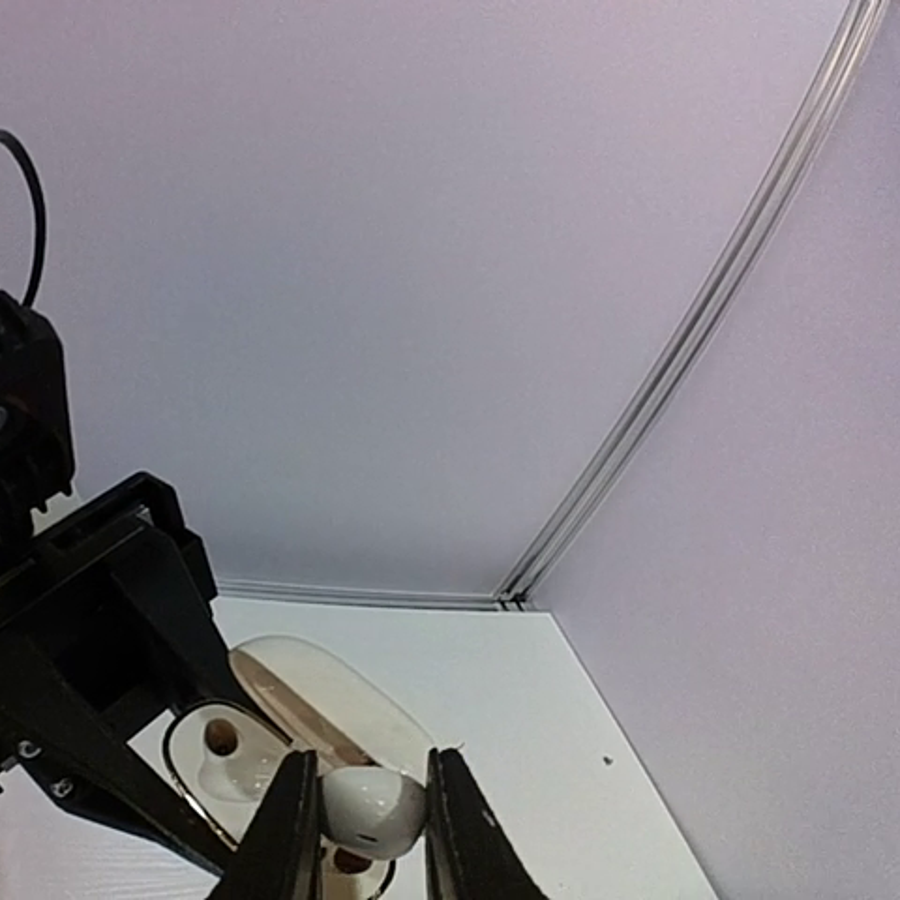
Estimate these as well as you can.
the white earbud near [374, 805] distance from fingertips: 13 mm
